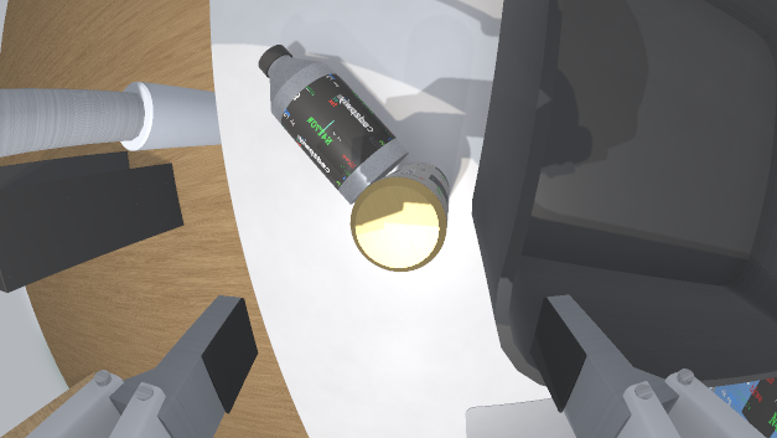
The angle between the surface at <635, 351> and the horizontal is 90°.
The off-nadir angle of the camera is 17°.
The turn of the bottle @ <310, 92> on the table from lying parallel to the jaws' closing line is 47°.
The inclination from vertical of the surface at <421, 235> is 90°.
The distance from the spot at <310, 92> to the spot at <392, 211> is 12.8 centimeters.
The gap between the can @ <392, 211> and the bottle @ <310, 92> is 0.5 centimeters.
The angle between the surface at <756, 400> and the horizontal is 87°.
